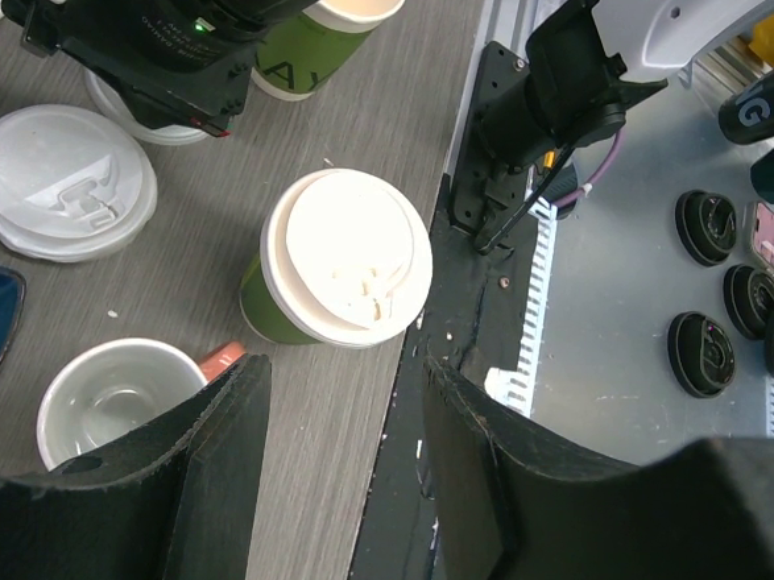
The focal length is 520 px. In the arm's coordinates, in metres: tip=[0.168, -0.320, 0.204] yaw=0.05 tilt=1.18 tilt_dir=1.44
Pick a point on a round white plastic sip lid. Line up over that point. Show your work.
Round white plastic sip lid: pixel (62, 183)
Where the gripper would land: (217, 405)
Error right in the image ≈ -0.097 m
Error up in the image ≈ 0.112 m
Image right, in the arm's axes = (cos(yaw), sin(yaw)) = (cos(0.05), sin(0.05)) = (0.999, 0.050)
Image up, in the arm's axes = (-sin(yaw), cos(yaw)) = (-0.050, 0.999)
Move = error right · image right + error up · image up = -0.097 · (0.999, 0.050) + 0.112 · (-0.050, 0.999) = (-0.103, 0.107) m
Target = tip + move = (0.168, -0.320) + (-0.103, 0.107) = (0.065, -0.213) m
Length of the move = √((-0.103)² + 0.107²) = 0.149 m
Lined up already (within 0.02 m)? 0.149 ≥ 0.02, so no
